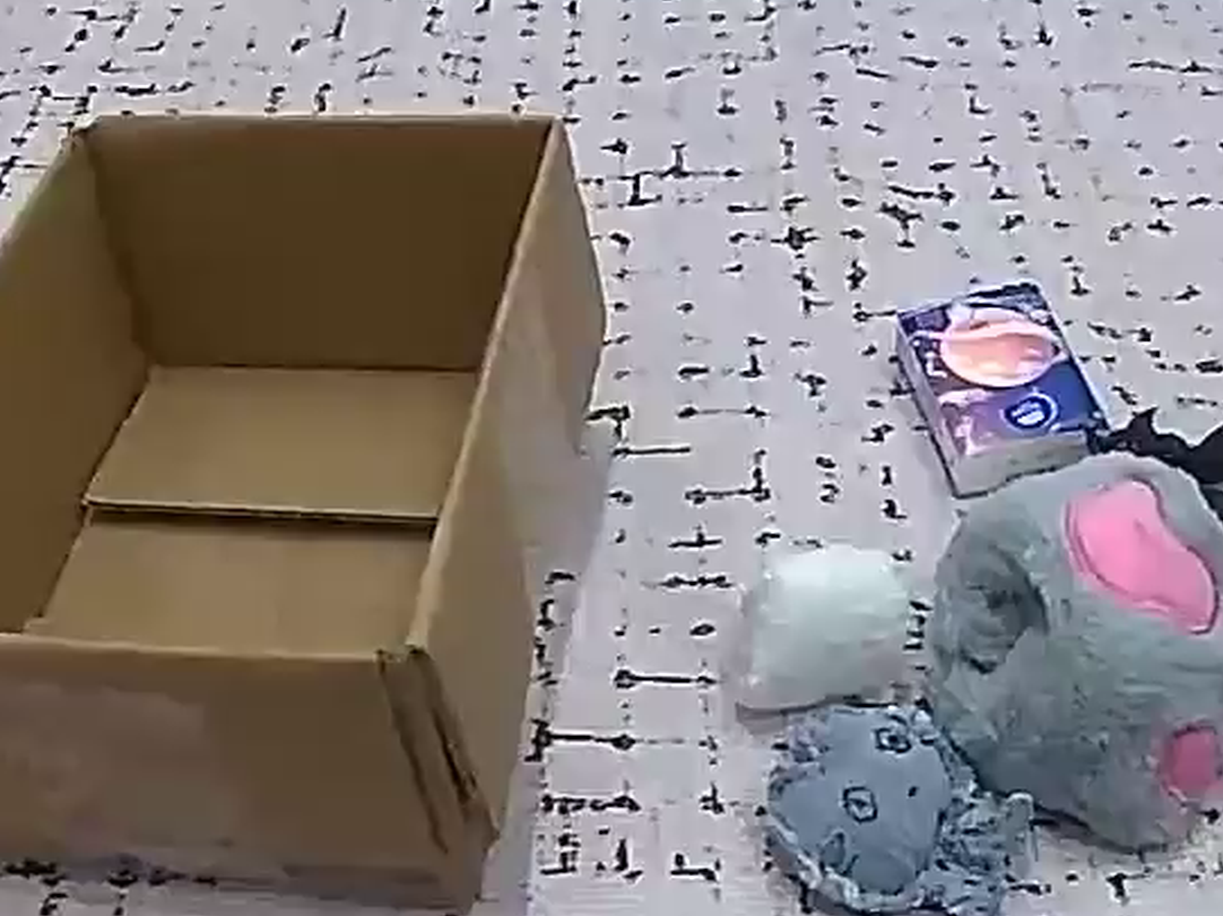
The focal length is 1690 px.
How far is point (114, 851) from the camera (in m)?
0.396
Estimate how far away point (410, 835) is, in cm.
37.4
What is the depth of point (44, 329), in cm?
46.6
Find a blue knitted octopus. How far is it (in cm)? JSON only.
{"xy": [880, 810], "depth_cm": 42.4}
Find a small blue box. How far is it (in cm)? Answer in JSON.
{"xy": [1004, 381], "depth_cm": 55.0}
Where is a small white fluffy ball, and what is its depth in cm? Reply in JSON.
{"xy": [828, 623], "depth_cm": 44.4}
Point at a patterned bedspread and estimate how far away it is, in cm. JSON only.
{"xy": [982, 132], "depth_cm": 69.2}
